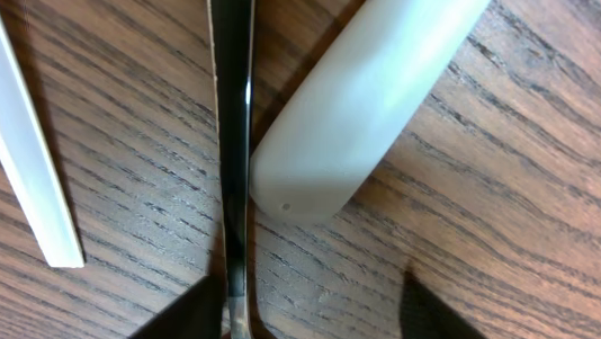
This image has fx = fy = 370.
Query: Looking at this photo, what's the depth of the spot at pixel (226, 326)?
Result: 10.0 cm
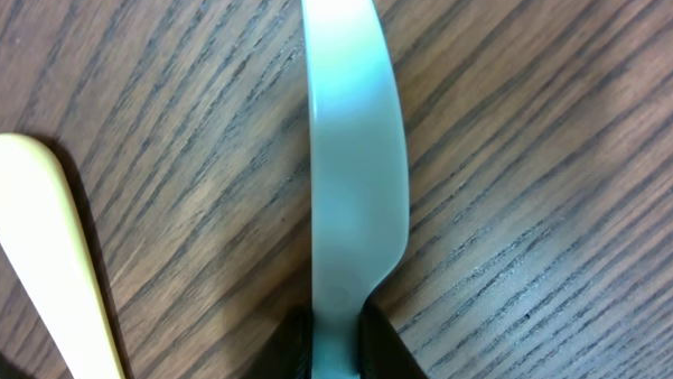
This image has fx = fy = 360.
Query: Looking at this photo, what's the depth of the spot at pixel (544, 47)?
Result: 7.8 cm
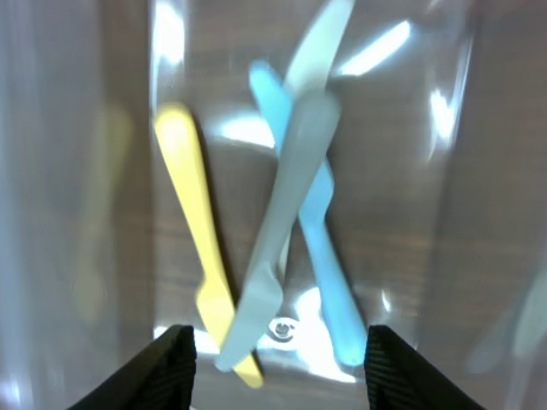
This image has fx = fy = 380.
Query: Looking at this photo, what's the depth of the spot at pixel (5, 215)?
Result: 22.9 cm
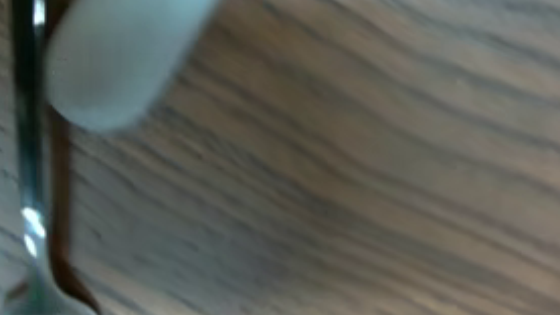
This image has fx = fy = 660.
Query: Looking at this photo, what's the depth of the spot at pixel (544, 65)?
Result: 13.4 cm
